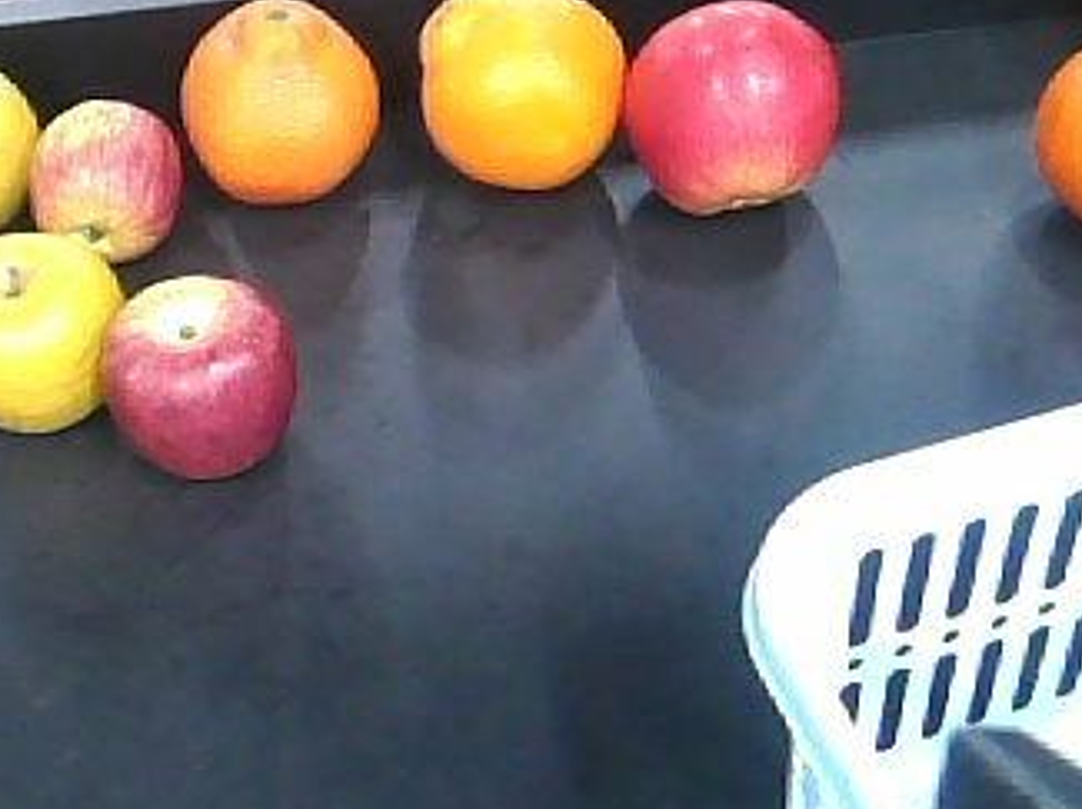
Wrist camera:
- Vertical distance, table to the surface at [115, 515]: 0 inches
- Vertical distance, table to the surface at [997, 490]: 5 inches
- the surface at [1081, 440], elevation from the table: 6 inches
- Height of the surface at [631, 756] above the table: 0 inches
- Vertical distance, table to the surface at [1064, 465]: 6 inches
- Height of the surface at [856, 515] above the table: 6 inches
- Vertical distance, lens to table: 20 inches
